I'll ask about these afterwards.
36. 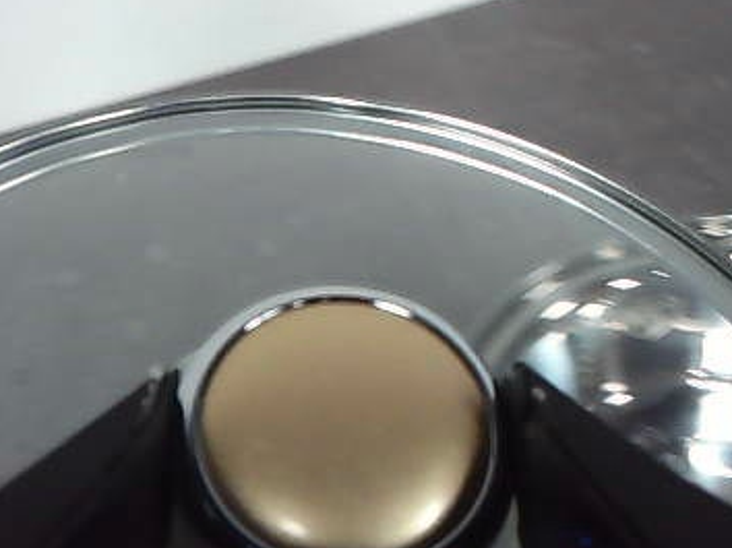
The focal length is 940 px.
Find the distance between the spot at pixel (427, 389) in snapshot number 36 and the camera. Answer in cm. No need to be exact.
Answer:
12 cm.
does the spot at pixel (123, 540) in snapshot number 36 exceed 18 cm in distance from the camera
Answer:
Nope.
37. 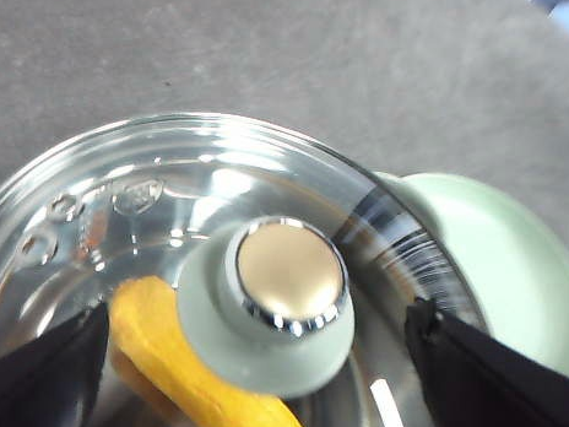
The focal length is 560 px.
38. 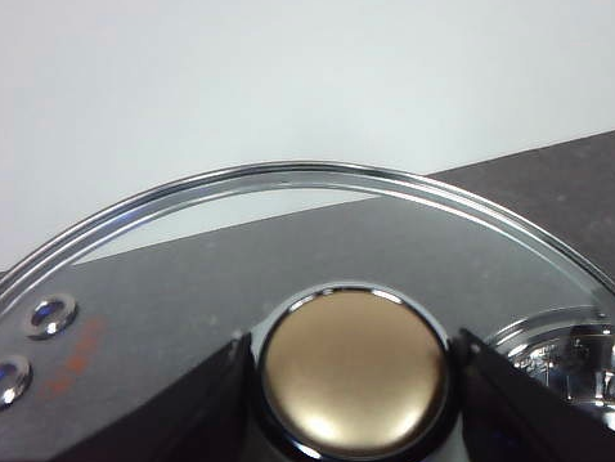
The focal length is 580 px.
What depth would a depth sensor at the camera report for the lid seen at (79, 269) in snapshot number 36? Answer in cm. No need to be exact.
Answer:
19 cm.
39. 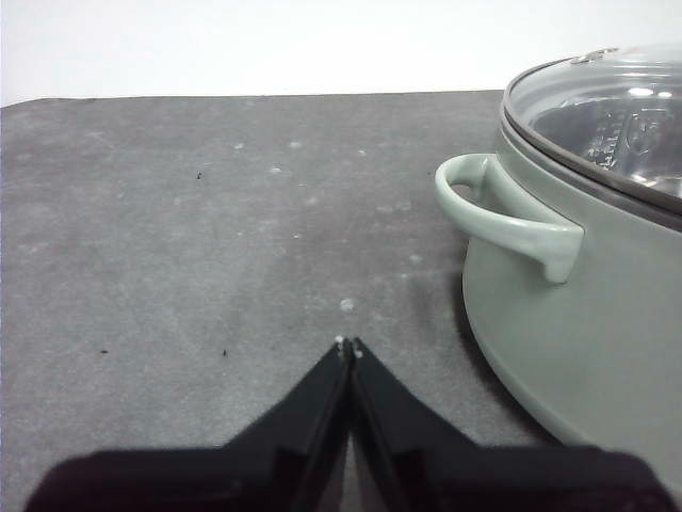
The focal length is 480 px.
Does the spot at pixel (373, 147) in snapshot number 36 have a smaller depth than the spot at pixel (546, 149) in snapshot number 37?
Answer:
Yep.
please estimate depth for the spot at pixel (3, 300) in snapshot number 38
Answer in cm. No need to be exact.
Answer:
20 cm.
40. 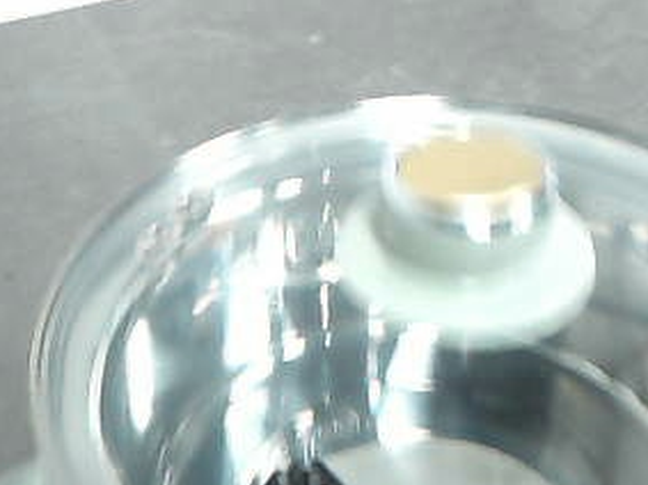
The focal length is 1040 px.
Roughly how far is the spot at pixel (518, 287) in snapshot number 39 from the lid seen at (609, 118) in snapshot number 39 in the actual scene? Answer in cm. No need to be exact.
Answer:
17 cm.
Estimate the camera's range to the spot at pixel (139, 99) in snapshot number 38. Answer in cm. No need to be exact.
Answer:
78 cm.
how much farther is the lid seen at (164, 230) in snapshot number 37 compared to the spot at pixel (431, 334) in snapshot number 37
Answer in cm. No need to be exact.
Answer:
21 cm.
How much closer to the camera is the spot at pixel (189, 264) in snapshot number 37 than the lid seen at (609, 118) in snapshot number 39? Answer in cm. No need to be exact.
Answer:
9 cm.
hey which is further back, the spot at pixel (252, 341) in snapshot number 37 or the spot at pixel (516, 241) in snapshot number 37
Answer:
The spot at pixel (516, 241) in snapshot number 37.
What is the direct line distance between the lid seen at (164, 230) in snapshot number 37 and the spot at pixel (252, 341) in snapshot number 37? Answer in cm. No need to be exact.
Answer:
14 cm.
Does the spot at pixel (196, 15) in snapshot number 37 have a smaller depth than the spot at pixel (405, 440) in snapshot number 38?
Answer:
Nope.
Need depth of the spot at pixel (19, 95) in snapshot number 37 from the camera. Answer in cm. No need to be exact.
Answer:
45 cm.
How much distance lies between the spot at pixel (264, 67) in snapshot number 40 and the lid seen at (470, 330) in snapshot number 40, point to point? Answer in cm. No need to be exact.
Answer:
49 cm.
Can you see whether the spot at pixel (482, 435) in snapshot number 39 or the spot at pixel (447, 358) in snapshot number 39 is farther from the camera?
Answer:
The spot at pixel (447, 358) in snapshot number 39.
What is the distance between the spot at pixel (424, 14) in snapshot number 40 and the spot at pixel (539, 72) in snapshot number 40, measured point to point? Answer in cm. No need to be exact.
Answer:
11 cm.
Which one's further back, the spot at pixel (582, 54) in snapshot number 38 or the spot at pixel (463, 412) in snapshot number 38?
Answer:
The spot at pixel (582, 54) in snapshot number 38.
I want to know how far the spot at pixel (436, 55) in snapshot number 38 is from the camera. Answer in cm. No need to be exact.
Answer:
79 cm.
